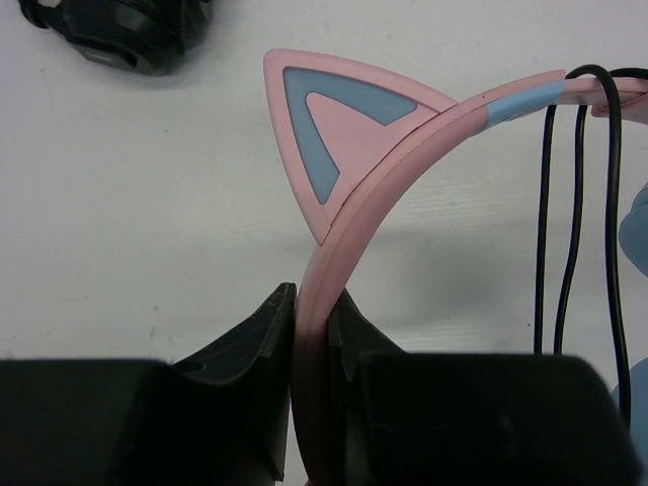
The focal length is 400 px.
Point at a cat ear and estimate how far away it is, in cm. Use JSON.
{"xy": [340, 111], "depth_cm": 10.6}
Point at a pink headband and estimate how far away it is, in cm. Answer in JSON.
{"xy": [360, 131], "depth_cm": 10.7}
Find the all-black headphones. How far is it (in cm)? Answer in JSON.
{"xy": [140, 35], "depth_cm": 28.8}
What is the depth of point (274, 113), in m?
0.105
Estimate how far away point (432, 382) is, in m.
0.033
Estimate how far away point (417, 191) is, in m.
0.340
